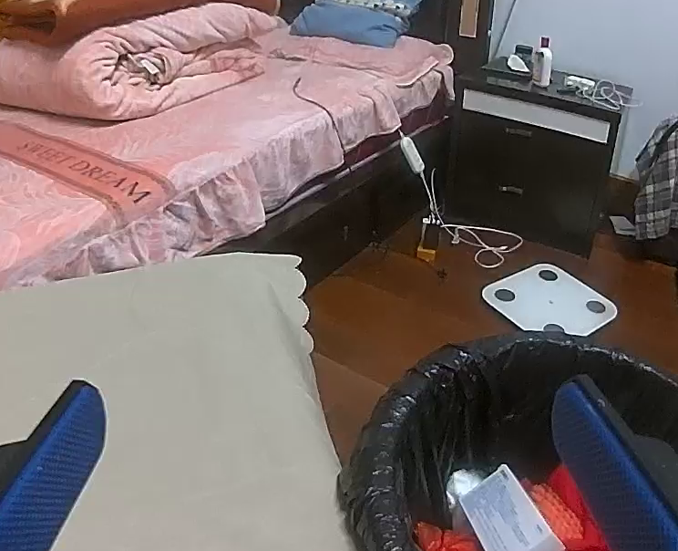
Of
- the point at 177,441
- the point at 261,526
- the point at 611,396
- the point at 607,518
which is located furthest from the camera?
the point at 611,396

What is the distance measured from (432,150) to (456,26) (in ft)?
1.642

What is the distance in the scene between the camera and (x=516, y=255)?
1.604 m

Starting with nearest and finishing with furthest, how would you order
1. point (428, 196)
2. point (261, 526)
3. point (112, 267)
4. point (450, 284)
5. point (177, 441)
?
point (261, 526)
point (177, 441)
point (112, 267)
point (450, 284)
point (428, 196)

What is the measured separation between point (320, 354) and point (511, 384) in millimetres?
797

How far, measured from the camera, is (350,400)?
1140mm

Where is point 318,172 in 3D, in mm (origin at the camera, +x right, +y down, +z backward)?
(-50, -248, -1340)

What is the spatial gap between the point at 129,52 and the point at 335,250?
73.6 centimetres

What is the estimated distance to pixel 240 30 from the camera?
1.418 meters

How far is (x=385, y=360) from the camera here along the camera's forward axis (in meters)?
1.242

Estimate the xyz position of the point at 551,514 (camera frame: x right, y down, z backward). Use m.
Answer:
(0.186, 0.213, -0.436)

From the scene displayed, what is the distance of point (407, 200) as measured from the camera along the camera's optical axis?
5.531 feet

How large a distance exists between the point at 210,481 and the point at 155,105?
1.060 m

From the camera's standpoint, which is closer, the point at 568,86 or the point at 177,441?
the point at 177,441

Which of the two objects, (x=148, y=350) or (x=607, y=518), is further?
(x=148, y=350)

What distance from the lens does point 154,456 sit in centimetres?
40.2

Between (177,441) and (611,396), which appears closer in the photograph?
(177,441)

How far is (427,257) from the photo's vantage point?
62.82 inches

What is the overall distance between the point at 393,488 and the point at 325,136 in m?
1.091

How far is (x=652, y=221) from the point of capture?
1470 millimetres

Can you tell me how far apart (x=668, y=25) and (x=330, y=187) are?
3.999ft

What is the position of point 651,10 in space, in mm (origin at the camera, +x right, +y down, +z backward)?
(1013, -821, -1442)

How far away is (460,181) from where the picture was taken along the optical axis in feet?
5.648
